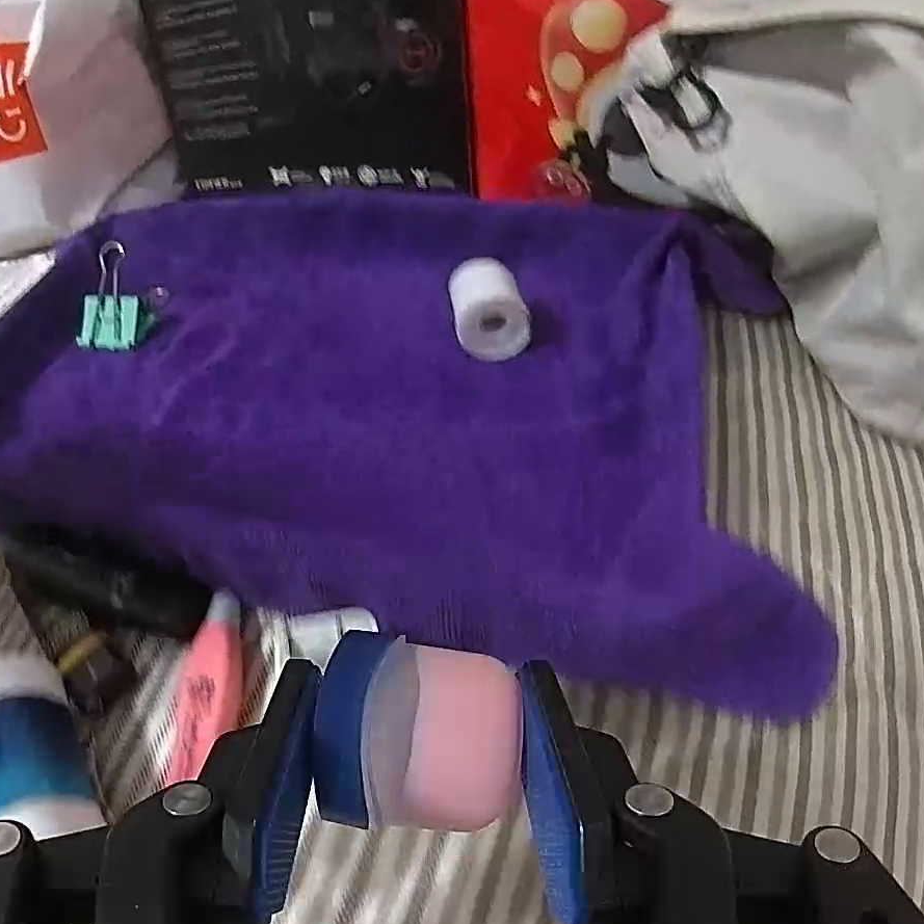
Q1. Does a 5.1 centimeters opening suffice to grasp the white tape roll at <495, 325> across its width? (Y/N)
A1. Y

